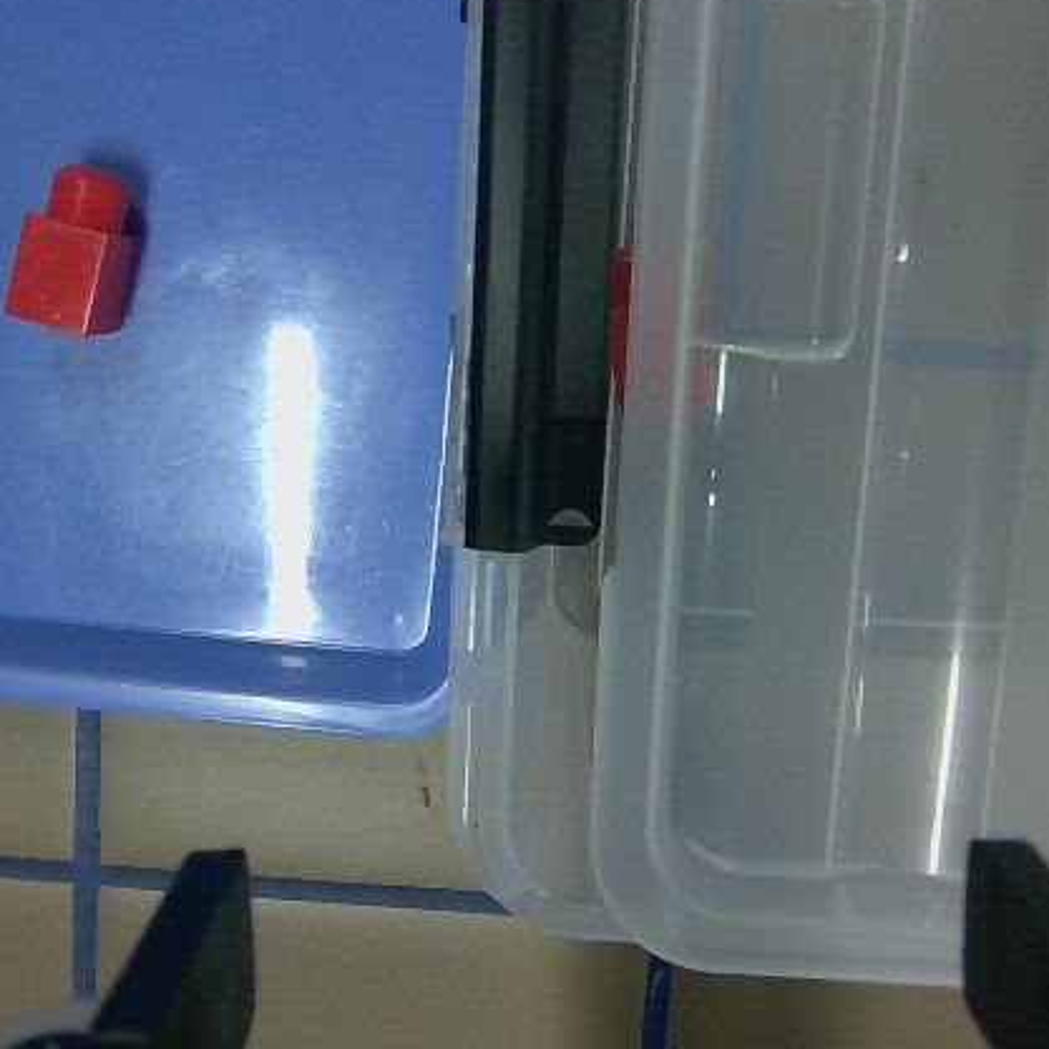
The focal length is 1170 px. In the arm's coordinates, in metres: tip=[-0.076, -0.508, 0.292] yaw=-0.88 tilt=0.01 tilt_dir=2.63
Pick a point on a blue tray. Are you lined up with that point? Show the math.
Blue tray: pixel (3, 521)
Where the gripper would land: (552, 510)
Offset right in the picture ~ -0.215 m
Offset up in the picture ~ 0.001 m
Picture right, in the arm's axes = (cos(yaw), sin(yaw)) = (cos(-0.88), sin(-0.88)) = (0.637, -0.771)
Picture up, in the arm's axes = (-sin(yaw), cos(yaw)) = (0.771, 0.637)
Move = offset right * picture right + offset up * picture up = -0.215 * (0.637, -0.771) + 0.001 * (0.771, 0.637) = (-0.136, 0.166) m
Target = tip + move = (-0.076, -0.508) + (-0.136, 0.166) = (-0.212, -0.342) m
Distance to move = sqrt((-0.136)**2 + 0.166**2) = 0.215 m
Lined up (within 0.02 m)? 0.215 >= 0.02, so no
